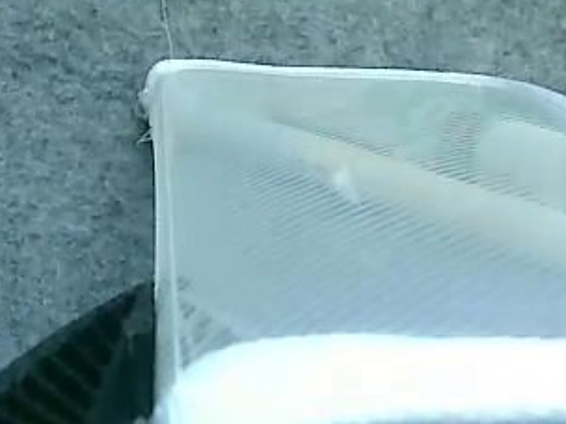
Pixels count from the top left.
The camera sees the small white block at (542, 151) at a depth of two hundred seventy-two millimetres.
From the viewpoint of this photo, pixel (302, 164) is two hundred fifty-nine millimetres away.
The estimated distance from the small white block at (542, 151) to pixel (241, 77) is ninety-eight millimetres.
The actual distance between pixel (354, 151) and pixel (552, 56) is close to eighty-six millimetres.
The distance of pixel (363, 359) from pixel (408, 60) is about two hundred four millimetres.
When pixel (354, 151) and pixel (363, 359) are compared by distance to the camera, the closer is pixel (363, 359).
